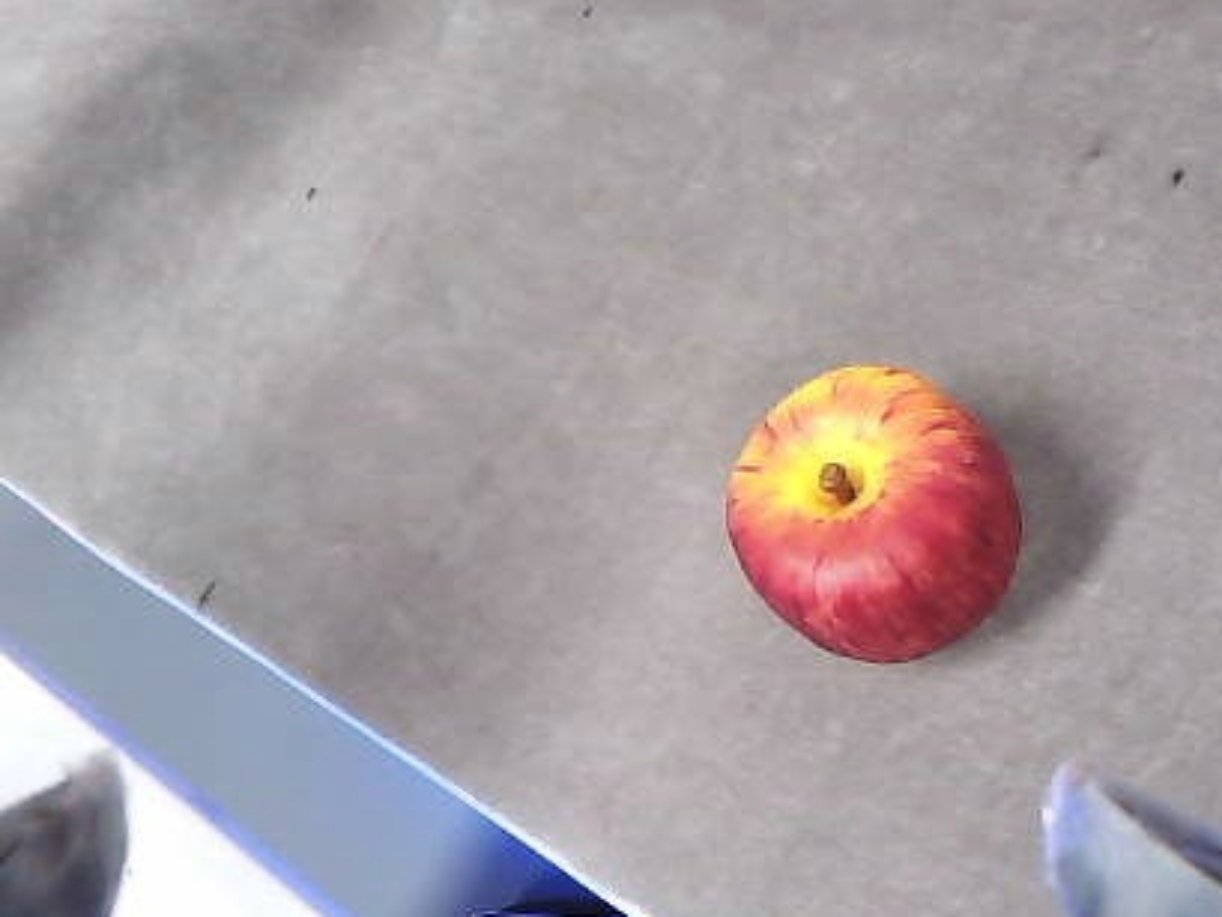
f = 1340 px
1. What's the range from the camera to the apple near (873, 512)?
about 31.4 centimeters
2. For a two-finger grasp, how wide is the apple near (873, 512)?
about 7.3 centimeters
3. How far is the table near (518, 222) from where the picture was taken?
about 46.4 centimeters
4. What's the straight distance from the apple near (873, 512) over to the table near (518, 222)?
about 20.4 centimeters
